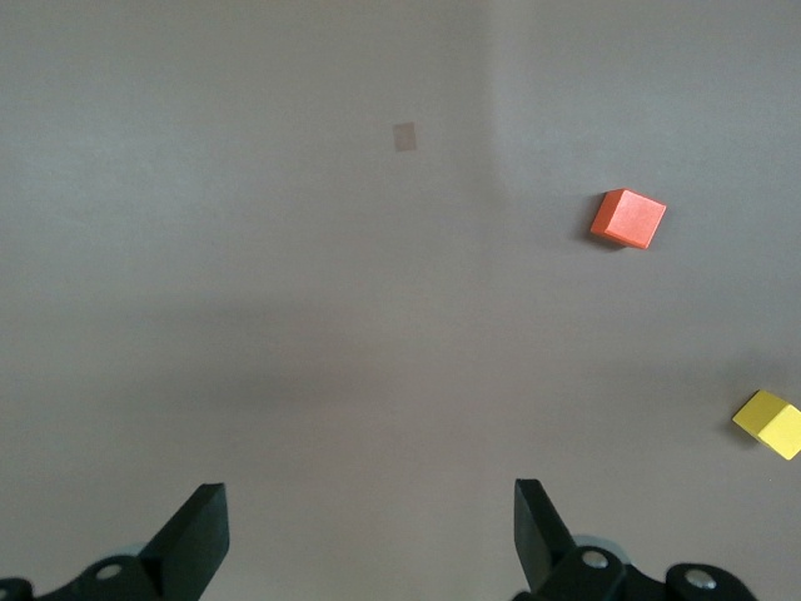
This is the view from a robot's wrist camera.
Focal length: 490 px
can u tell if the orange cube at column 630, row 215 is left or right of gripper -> Right
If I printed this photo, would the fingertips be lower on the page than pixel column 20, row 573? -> No
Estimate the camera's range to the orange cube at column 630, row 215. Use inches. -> About 19.6 inches
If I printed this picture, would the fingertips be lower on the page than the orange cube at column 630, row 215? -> Yes
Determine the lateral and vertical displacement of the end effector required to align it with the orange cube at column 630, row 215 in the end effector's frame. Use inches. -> Right: 9.6 inches / up: 4.9 inches
